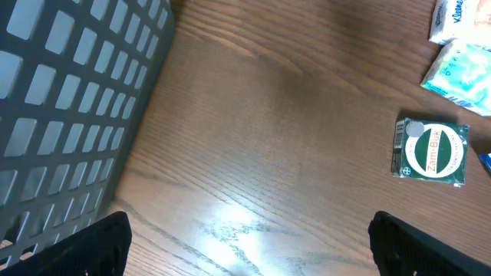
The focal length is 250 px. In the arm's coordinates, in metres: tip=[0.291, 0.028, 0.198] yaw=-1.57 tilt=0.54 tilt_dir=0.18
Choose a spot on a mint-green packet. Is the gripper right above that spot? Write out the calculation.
Mint-green packet: pixel (457, 77)
Where the gripper would land: (264, 180)
Error right in the picture ≈ 0.198 m
Error up in the picture ≈ 0.111 m
Picture right, in the arm's axes = (cos(yaw), sin(yaw)) = (cos(-1.57), sin(-1.57)) = (0.001, -1.000)
Picture up, in the arm's axes = (-sin(yaw), cos(yaw)) = (1.000, 0.001)
Move = error right * picture right + error up * picture up = 0.198 * (0.001, -1.000) + 0.111 * (1.000, 0.001) = (0.111, -0.198) m
New position = tip + move = (0.291, 0.028) + (0.111, -0.198) = (0.402, -0.170) m
Distance to move = sqrt(0.111^2 + (-0.198)^2) = 0.227 m
Lined up (within 0.02 m)? 0.227 >= 0.02, so no
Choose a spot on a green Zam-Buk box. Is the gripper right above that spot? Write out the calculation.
Green Zam-Buk box: pixel (430, 142)
Where the gripper would land: (264, 180)
Error right in the picture ≈ 0.173 m
Error up in the picture ≈ 0.045 m
Picture right, in the arm's axes = (cos(yaw), sin(yaw)) = (cos(-1.57), sin(-1.57)) = (0.001, -1.000)
Picture up, in the arm's axes = (-sin(yaw), cos(yaw)) = (1.000, 0.001)
Move = error right * picture right + error up * picture up = 0.173 * (0.001, -1.000) + 0.045 * (1.000, 0.001) = (0.045, -0.173) m
New position = tip + move = (0.291, 0.028) + (0.045, -0.173) = (0.336, -0.145) m
Distance to move = sqrt(0.045^2 + (-0.173)^2) = 0.179 m
Lined up (within 0.02 m)? 0.179 >= 0.02, so no
